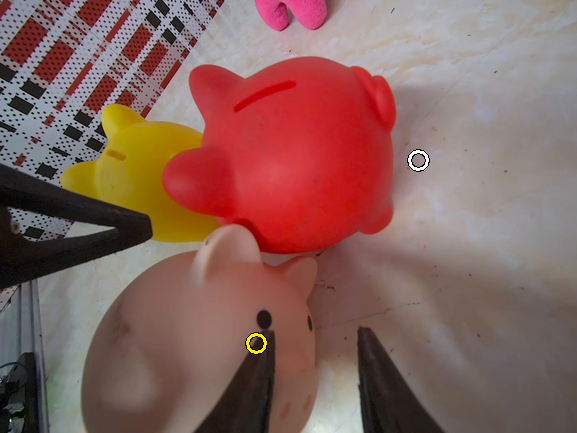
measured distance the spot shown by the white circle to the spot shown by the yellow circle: 15.2 cm.
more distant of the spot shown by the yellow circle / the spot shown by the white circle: The spot shown by the white circle.
